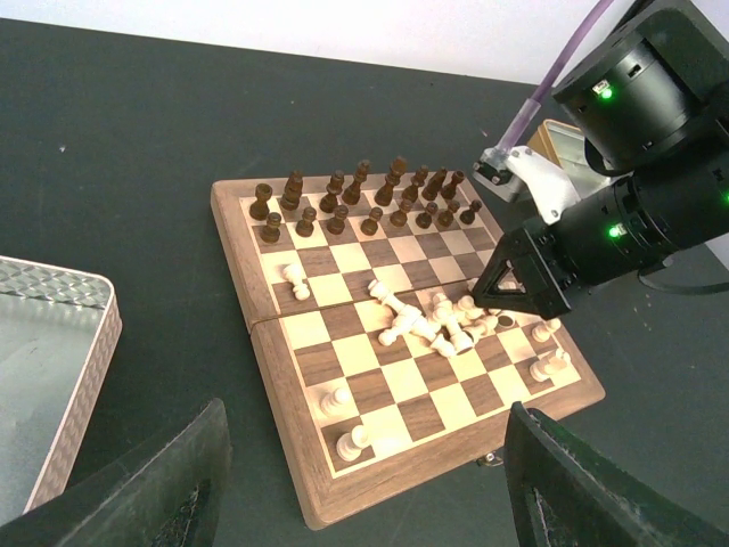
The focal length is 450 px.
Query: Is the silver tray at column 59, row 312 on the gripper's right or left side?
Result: left
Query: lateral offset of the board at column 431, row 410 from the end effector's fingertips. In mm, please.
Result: 45 to the right
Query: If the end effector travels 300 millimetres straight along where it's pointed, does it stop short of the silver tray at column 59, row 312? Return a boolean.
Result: false
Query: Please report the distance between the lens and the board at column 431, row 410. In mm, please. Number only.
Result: 337
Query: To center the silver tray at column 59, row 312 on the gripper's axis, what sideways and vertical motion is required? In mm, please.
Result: 217 to the left; 84 down
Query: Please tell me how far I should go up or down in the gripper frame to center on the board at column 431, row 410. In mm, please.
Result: 165 down
